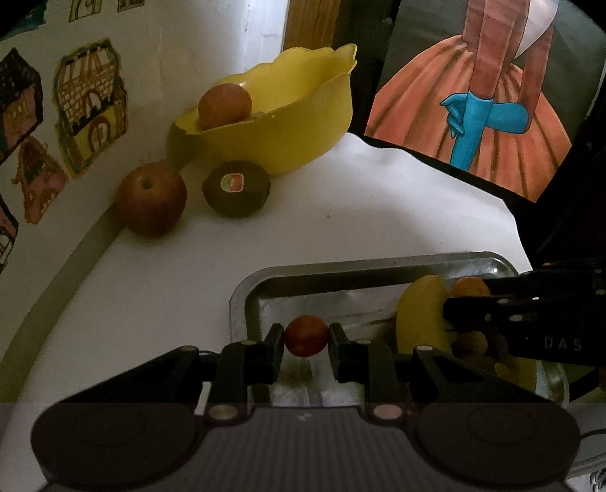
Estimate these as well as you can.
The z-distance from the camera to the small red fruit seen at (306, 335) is 14.0 centimetres.
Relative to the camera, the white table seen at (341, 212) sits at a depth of 30.6 centimetres.
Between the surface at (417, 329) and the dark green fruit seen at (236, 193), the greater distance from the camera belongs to the dark green fruit seen at (236, 193).
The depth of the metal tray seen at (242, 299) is 20.2 centimetres.
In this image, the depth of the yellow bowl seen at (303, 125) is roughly 23.6 centimetres.
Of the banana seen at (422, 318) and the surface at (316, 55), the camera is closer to the banana seen at (422, 318).
